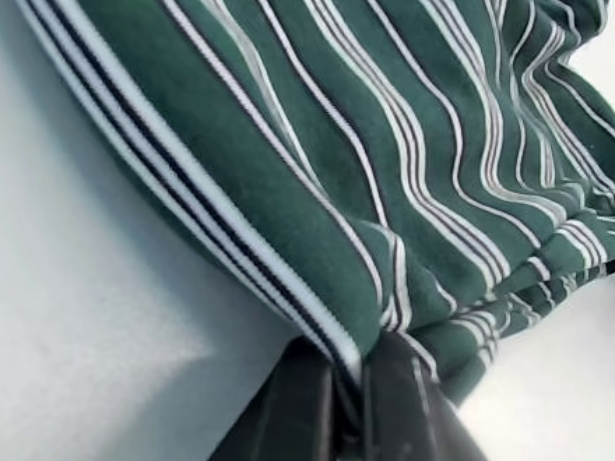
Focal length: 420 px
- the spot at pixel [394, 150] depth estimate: 136 mm
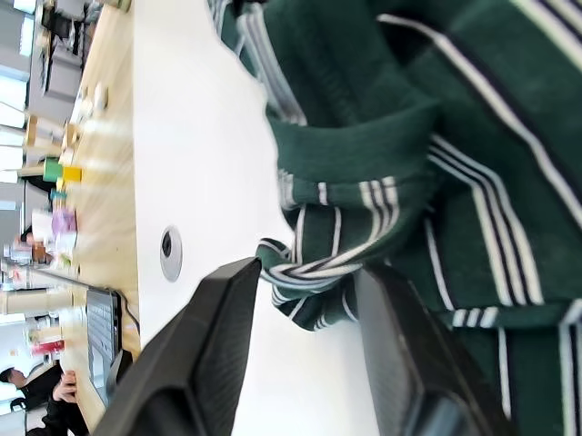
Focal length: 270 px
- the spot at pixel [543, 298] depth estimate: 77 mm
